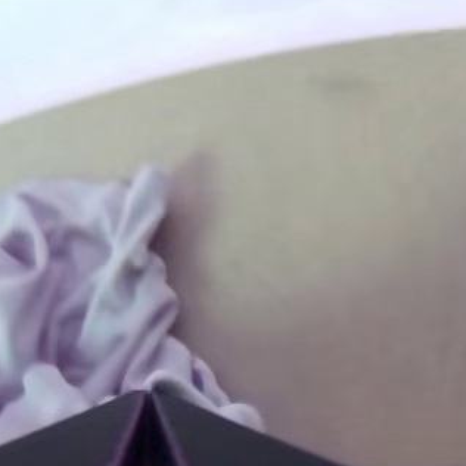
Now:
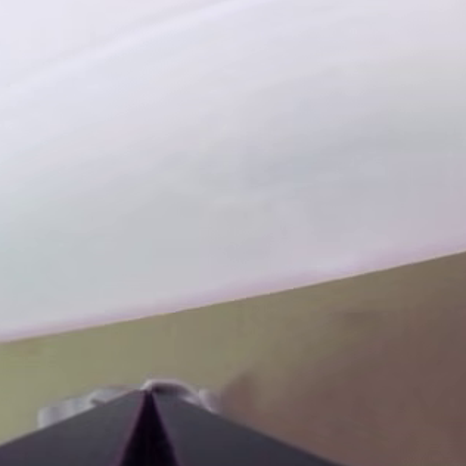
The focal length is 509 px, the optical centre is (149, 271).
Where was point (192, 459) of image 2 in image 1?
on the gripper
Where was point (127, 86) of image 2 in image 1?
out of view
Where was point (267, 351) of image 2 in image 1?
[236, 124]
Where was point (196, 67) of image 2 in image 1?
out of view
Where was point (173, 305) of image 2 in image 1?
[121, 82]
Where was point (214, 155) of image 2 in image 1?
out of view
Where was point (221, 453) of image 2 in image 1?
on the gripper
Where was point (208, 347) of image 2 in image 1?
[163, 123]
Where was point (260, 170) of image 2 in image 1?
out of view
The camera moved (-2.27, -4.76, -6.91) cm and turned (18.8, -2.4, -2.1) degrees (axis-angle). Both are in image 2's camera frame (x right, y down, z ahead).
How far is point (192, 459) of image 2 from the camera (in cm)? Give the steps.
In image 1: it moves with the camera, so can't triangulate
Depth ≈ 6.0 cm
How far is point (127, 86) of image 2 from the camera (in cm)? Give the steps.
In image 1: out of view, so can't triangulate
Depth ≈ 31.5 cm
